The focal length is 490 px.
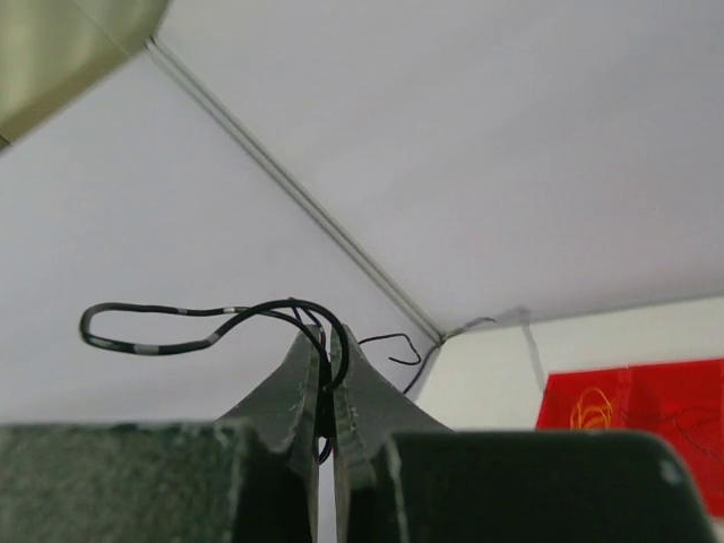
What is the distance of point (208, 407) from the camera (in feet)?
2.928

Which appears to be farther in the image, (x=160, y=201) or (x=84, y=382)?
(x=160, y=201)

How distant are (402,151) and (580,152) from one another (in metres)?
0.292

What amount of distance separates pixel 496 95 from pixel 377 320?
597 millimetres

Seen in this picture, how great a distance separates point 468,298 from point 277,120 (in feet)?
1.826

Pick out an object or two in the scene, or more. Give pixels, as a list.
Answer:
- dark wire (179, 317)

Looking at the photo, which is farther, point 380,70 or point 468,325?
point 468,325

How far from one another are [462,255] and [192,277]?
53.8 centimetres

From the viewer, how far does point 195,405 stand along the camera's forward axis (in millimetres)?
878

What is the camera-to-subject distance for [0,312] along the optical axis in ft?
2.382

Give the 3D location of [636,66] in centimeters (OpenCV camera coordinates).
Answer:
(33.5, -25.3, 61.7)

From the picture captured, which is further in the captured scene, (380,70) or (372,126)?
(372,126)

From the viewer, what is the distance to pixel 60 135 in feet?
2.719

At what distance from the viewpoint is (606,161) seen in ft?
2.374

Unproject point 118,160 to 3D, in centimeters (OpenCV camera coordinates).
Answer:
(-46.0, -21.1, 87.9)

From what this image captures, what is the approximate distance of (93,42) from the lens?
2.207 meters

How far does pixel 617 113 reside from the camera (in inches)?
26.31

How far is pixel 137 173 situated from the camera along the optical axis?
89.5cm
